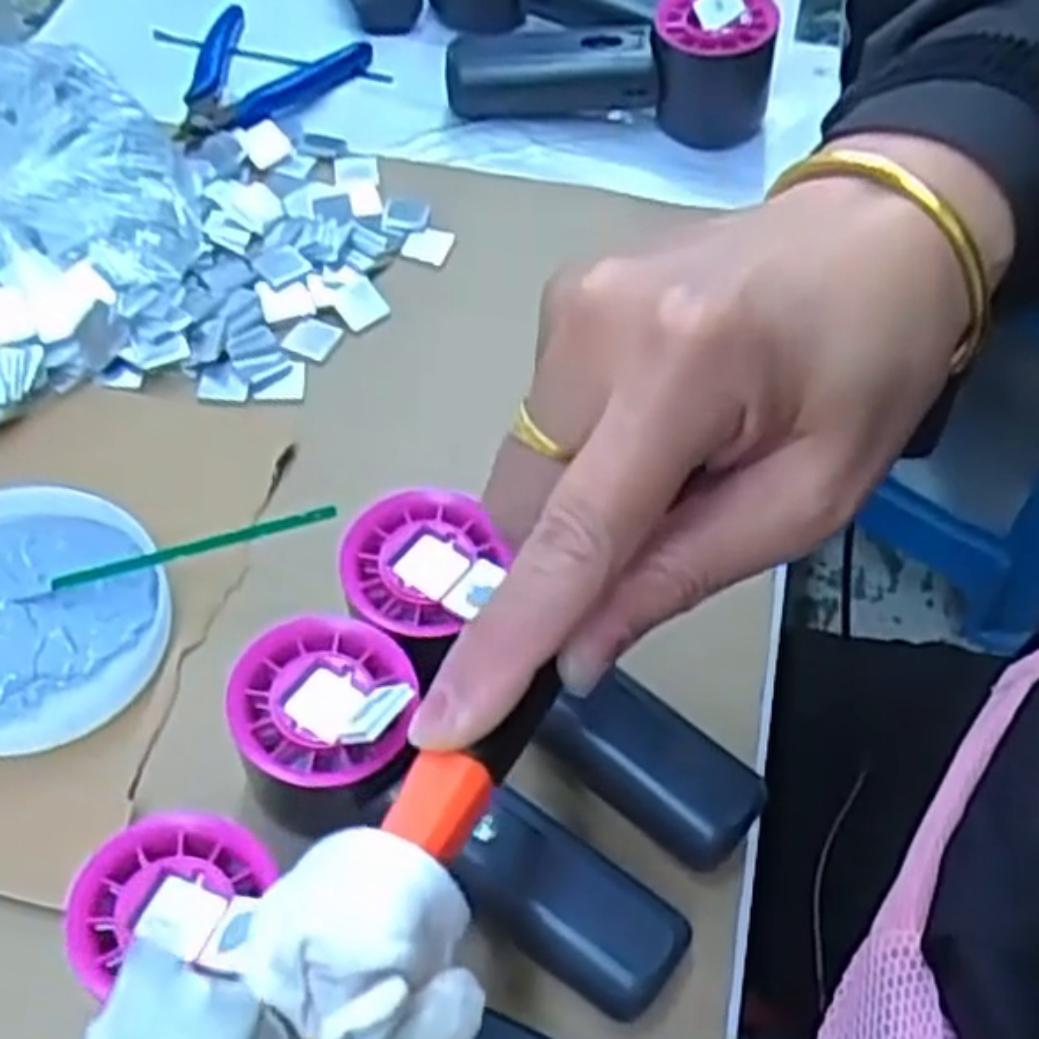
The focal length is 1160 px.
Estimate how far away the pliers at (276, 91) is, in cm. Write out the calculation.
Edges: (193, 68), (369, 68)
Physical size parallel to the image plane ≈ 8.6 cm
Apparent size = 369 - 193 = 176 px
Depth = focal length * physical size / apparent size = 1160 * 8.6 / 176 = 56.7 cm
